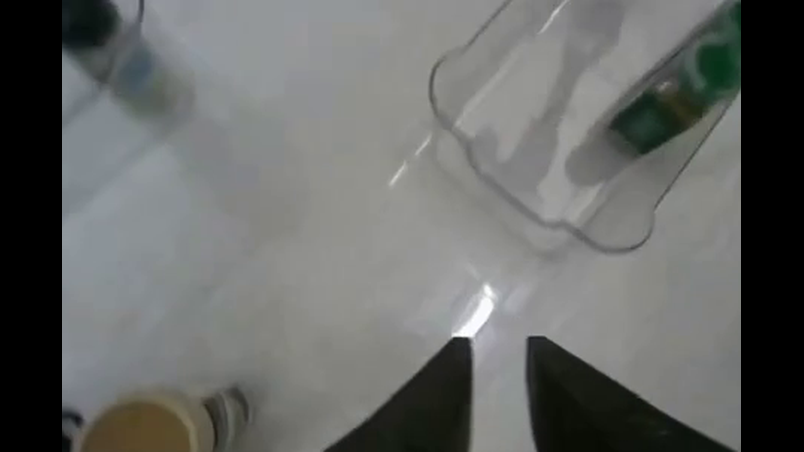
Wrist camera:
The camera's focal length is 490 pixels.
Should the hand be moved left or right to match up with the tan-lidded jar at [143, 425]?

left

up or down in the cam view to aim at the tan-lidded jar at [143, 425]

down

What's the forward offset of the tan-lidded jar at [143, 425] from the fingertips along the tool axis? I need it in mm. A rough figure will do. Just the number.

103

